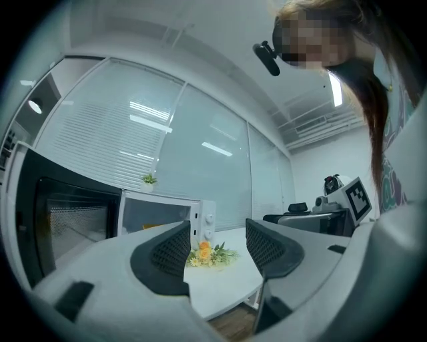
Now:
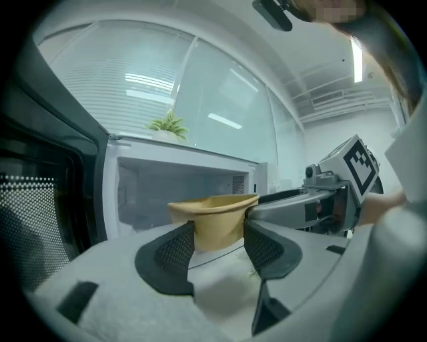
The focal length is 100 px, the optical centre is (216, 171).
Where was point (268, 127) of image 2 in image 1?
[243, 161]
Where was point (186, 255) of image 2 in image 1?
on the gripper
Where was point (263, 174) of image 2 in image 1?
[200, 207]
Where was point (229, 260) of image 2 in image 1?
hidden
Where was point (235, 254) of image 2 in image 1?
hidden
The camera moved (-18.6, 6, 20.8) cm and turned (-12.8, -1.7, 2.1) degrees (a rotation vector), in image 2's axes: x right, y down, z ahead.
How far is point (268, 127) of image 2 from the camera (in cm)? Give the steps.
In image 1: (243, 161)
Lens distortion: too large to triangulate
Depth by eye: about 94.2 cm
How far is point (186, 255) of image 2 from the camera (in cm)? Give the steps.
In image 1: it moves with the camera, so can't triangulate
Depth by eye: about 7.5 cm
